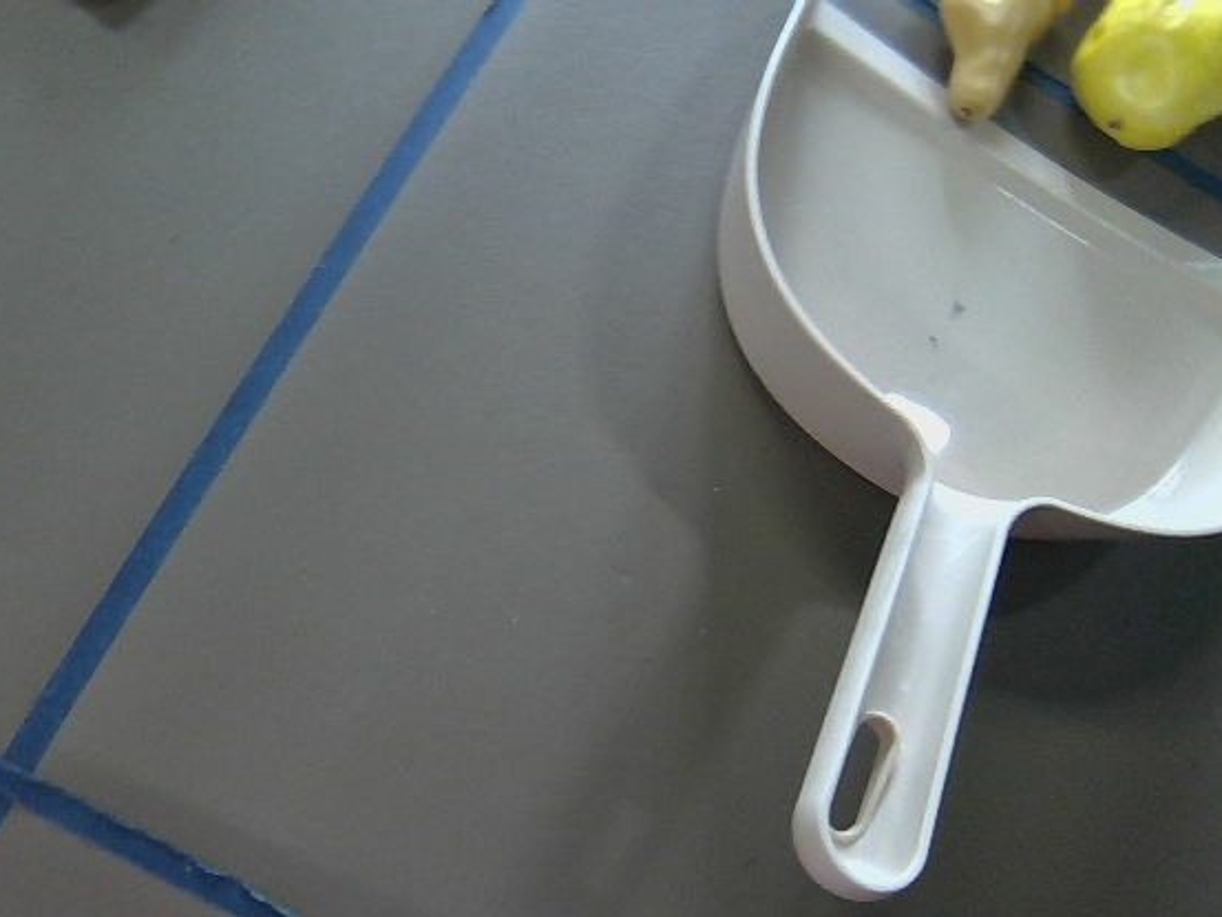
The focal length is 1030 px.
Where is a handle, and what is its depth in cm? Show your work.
Position in the image: (902, 683)
Edge pixels: (842, 669), (960, 707)
Apparent size = √((960 - 842)² + (707 - 669)²) = 124 px
Physical size ≈ 3.0 cm
Distance from the camera = focal length × physical size / apparent size = 1030 × 3.0 / 124 = 24.9 cm
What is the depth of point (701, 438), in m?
0.353
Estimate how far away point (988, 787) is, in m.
0.346
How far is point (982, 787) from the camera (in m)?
0.346
